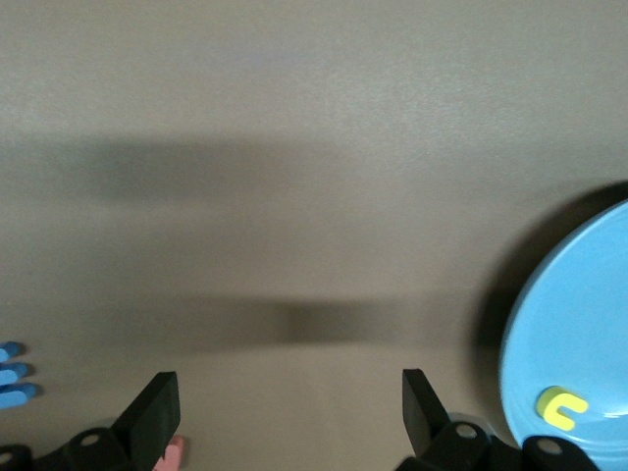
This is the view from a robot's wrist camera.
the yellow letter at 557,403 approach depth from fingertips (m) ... 0.059
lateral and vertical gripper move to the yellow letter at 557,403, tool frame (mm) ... 159 right, 50 down
